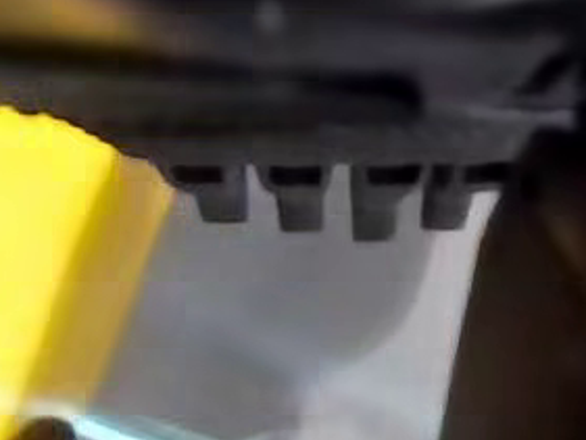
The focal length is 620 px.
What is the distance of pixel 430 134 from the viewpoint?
6.4 centimetres

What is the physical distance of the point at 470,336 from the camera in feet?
0.210

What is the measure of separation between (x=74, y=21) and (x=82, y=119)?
0.015 meters

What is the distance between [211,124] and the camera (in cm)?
6.6

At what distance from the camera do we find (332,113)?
0.200ft

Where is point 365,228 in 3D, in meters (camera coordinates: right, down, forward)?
(0.016, 0.002, 0.135)

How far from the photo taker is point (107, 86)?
0.056 meters

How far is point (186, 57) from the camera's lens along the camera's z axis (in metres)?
0.052

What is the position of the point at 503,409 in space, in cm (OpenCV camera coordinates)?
(2.0, 1.8, 5.6)

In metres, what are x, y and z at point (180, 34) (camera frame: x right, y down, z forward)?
(-0.008, -0.014, 0.050)

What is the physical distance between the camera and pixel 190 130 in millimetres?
69

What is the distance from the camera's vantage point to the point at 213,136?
0.232ft

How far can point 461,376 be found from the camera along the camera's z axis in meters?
0.065
